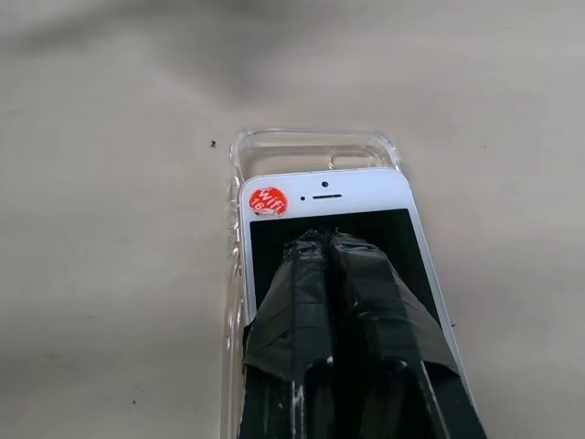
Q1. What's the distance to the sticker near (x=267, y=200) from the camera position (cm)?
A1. 11.4

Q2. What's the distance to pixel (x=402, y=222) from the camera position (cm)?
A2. 11.6

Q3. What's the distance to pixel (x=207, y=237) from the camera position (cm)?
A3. 11.1

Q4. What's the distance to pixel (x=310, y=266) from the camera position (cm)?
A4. 7.3

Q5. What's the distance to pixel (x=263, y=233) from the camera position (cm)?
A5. 11.0

